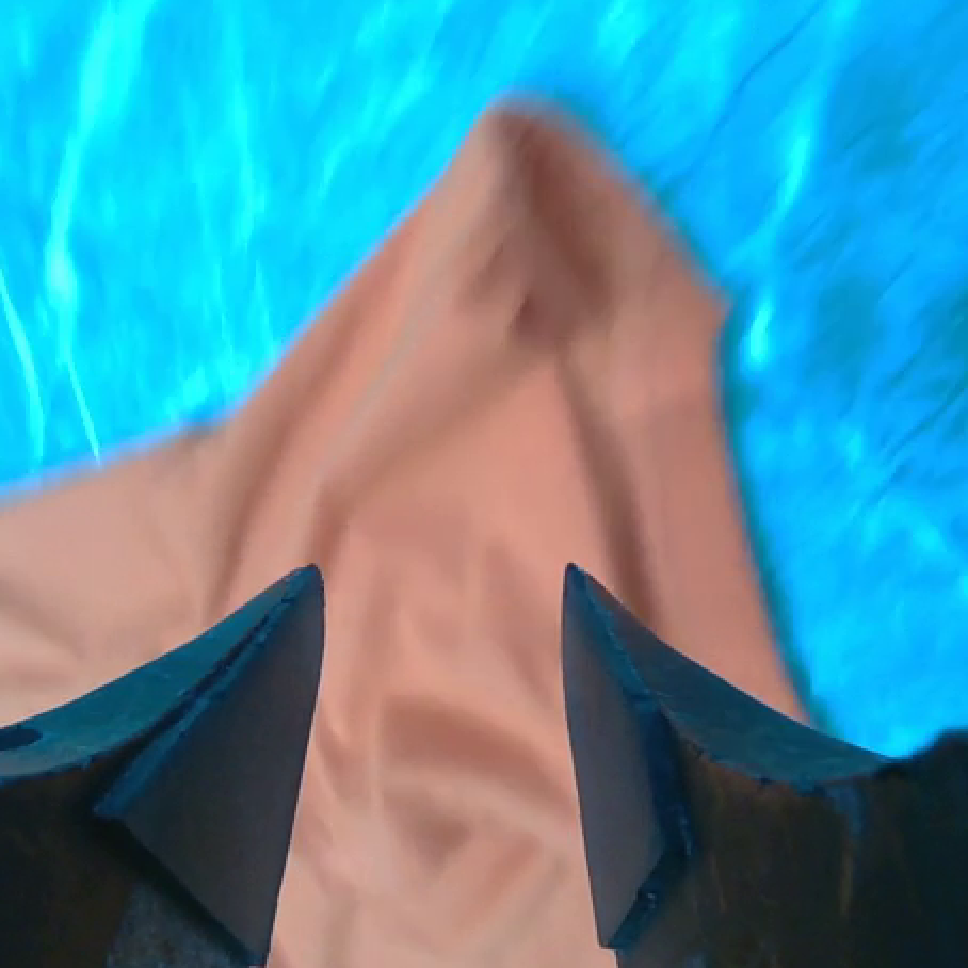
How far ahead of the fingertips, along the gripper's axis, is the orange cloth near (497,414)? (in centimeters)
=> 7.6 cm.
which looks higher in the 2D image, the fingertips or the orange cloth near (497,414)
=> The orange cloth near (497,414).
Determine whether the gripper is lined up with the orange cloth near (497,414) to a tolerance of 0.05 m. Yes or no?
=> Yes.
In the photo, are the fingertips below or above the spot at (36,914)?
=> Above.
